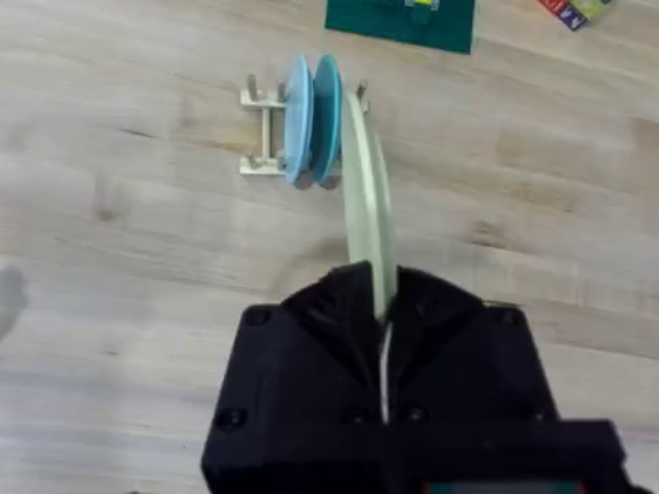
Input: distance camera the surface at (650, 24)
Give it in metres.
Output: 0.560
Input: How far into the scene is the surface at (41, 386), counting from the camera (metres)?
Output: 0.488
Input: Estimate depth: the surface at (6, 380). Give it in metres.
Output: 0.486
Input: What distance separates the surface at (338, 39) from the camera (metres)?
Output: 0.527
